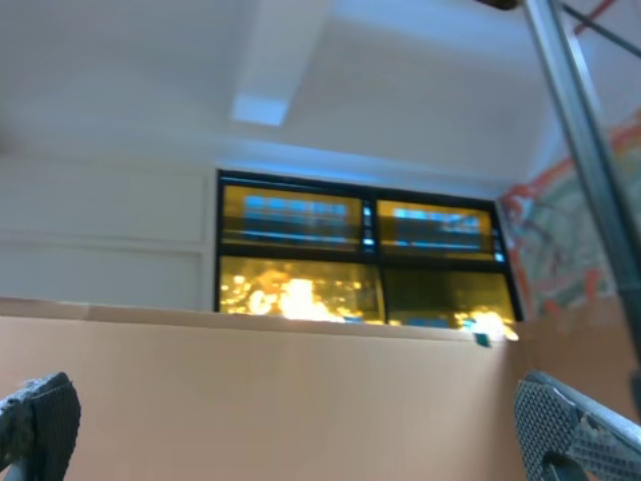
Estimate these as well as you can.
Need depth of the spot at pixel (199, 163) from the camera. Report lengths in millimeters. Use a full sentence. In camera coordinates, the spot at pixel (199, 163) has a depth of 2699 mm.
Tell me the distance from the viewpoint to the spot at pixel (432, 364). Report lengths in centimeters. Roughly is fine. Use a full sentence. In camera coordinates, the spot at pixel (432, 364) has a depth of 107 cm.
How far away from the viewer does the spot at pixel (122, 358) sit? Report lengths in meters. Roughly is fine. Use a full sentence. In camera coordinates, the spot at pixel (122, 358) has a depth of 0.80 m.
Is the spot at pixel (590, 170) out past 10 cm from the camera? Yes
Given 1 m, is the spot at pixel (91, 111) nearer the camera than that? No
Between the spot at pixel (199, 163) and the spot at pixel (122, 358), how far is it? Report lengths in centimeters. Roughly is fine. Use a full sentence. A string stretched from the spot at pixel (122, 358) to the spot at pixel (199, 163) would measure 206 cm.
